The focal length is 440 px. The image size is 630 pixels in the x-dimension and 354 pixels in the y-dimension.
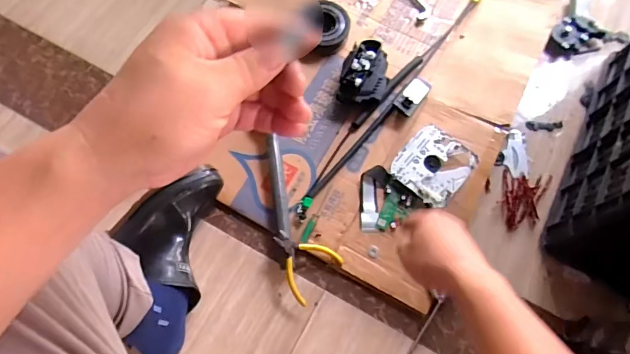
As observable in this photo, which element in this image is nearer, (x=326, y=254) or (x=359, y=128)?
(x=326, y=254)

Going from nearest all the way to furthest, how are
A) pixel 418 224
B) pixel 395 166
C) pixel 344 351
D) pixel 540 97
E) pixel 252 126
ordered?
1. pixel 252 126
2. pixel 418 224
3. pixel 344 351
4. pixel 395 166
5. pixel 540 97

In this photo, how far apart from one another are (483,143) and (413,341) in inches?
14.06

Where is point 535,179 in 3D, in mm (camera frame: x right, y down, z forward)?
(396, 5, 786)

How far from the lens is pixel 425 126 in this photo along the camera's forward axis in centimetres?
78.1

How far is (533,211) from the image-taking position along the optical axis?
76.5 cm

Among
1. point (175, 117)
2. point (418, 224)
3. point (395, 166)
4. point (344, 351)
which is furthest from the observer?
point (395, 166)

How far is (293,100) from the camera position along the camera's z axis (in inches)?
10.69

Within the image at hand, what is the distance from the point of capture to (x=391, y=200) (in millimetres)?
745

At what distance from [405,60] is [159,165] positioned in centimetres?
69.7

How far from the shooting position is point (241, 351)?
2.225ft

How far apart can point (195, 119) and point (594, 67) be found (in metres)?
0.915

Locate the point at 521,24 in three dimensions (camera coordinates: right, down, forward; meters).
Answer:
(0.412, -0.303, 0.871)

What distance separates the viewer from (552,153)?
810mm

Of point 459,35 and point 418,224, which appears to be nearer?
point 418,224

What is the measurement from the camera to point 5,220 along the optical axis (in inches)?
8.18

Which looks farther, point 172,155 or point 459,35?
point 459,35

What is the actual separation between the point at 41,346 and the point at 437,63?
30.69 inches

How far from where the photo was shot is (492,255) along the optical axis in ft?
2.383

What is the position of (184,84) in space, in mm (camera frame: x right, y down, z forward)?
(-64, -46, 215)

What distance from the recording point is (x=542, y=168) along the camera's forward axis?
801 millimetres

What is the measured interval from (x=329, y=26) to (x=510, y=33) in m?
0.357

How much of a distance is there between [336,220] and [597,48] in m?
0.649
